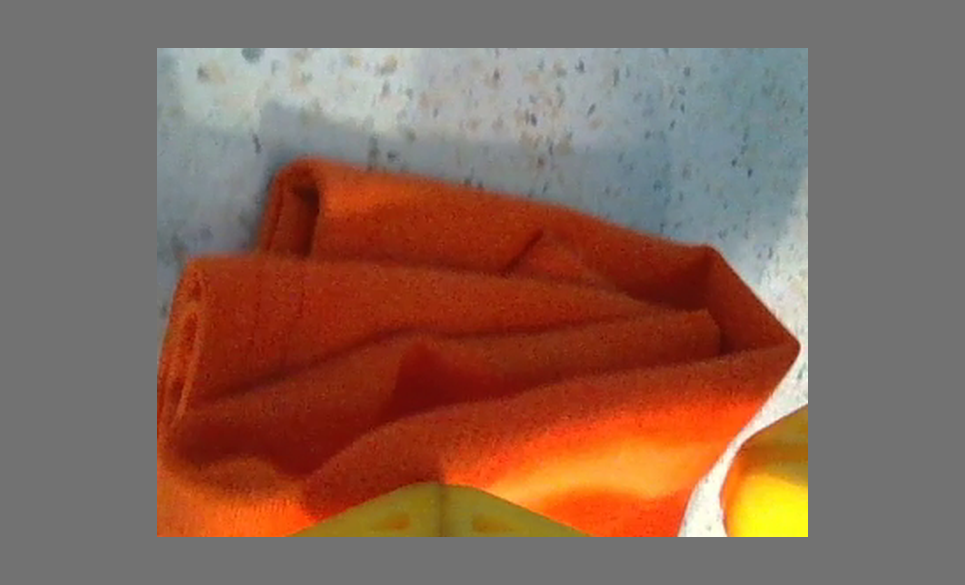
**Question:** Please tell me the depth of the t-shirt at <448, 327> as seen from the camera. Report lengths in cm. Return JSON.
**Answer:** {"value_cm": 12.5}

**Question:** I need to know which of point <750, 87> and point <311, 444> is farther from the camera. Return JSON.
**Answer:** {"value": "point <750, 87>"}

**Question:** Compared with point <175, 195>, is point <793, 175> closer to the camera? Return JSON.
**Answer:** {"value": false}

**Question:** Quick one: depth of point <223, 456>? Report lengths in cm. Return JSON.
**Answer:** {"value_cm": 10.0}

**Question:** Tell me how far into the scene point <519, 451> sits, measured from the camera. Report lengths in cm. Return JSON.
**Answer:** {"value_cm": 10.8}

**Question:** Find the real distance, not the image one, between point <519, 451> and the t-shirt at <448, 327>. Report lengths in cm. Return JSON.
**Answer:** {"value_cm": 2.8}

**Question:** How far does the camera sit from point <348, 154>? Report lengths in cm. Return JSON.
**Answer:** {"value_cm": 12.0}

